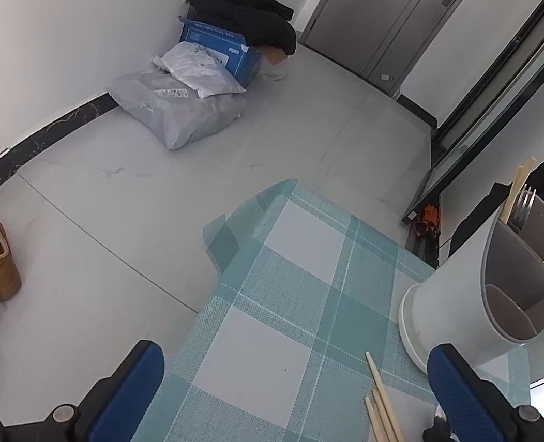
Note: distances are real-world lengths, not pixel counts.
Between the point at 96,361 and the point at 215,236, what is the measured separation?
36.1cm

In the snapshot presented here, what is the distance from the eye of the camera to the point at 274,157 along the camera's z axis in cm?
113.5

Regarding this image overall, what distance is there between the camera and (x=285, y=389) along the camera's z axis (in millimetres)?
213

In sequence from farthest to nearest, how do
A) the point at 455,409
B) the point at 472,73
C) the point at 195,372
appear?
the point at 472,73, the point at 195,372, the point at 455,409

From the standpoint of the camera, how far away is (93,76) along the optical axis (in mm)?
823

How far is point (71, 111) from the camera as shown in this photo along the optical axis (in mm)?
812

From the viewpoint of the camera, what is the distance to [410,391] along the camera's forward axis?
0.814ft

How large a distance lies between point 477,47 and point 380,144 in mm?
1245

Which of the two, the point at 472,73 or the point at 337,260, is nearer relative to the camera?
the point at 337,260

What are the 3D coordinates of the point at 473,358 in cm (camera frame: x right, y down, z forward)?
(17.9, 11.8, 22.3)

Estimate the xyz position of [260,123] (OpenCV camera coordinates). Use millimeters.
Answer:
(-48, -396, 1251)

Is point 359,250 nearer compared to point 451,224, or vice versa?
point 359,250

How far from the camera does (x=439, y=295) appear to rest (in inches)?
9.80

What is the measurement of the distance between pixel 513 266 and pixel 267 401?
9.55 inches

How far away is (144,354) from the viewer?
0.305 feet

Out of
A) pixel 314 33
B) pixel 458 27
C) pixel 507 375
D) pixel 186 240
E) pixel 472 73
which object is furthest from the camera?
pixel 314 33

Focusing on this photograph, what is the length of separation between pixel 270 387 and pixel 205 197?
73.3cm

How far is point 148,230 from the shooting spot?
756 mm

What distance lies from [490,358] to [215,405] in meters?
0.239

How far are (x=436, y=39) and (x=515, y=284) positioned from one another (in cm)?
232.4

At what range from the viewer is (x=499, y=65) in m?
1.496

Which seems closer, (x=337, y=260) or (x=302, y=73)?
(x=337, y=260)

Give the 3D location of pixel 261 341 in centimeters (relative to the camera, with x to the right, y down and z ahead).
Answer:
(-0.8, 9.2, 23.2)
